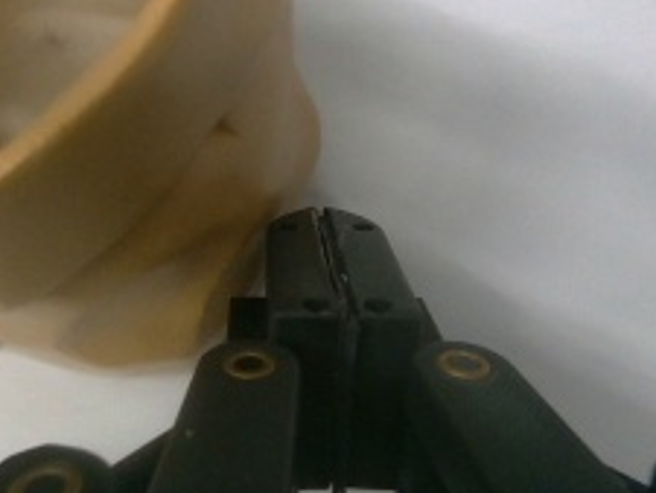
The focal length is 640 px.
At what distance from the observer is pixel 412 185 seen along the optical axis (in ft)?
0.400

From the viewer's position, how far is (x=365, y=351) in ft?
0.243

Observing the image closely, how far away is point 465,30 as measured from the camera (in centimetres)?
13.3

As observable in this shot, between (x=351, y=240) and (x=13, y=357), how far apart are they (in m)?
0.070

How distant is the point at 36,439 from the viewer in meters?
0.109

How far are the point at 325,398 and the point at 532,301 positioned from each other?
53 mm

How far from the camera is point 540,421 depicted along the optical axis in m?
0.062

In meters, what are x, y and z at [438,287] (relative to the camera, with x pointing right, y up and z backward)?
(0.019, -0.007, -0.115)

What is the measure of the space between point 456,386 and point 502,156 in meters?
0.068

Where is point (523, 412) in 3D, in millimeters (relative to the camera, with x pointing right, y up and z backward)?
(18, -16, -63)

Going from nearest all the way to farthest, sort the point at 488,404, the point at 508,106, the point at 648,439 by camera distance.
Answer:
1. the point at 488,404
2. the point at 648,439
3. the point at 508,106

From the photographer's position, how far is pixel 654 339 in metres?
0.111

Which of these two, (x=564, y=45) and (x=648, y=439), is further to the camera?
(x=564, y=45)

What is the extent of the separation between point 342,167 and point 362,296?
0.051 metres

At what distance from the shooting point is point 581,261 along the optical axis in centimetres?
11.6

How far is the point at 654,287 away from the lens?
0.114 meters

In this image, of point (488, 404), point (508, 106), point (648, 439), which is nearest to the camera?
point (488, 404)

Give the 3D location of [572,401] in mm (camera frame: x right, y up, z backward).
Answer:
(39, -25, -108)

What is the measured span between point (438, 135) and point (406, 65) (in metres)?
0.017

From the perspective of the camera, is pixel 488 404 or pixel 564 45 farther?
pixel 564 45

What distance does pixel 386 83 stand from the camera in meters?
0.129

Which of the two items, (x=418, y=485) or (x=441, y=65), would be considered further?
(x=441, y=65)
